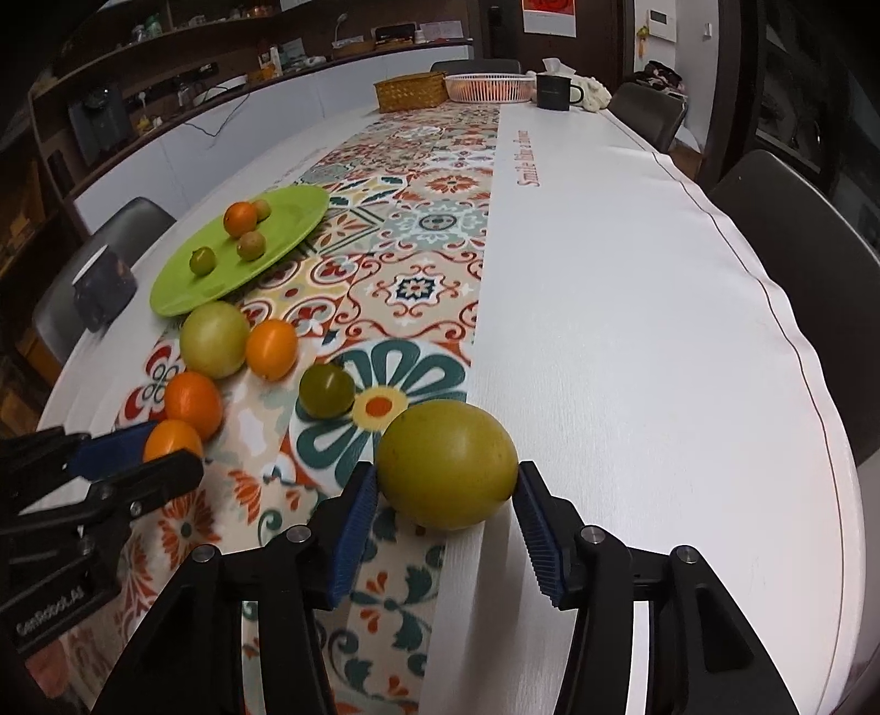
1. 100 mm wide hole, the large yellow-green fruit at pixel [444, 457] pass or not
yep
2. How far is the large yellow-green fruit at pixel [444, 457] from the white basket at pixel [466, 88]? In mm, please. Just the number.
942
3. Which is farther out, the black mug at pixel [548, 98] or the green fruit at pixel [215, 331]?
black mug
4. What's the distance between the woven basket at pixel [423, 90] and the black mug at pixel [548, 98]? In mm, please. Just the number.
309
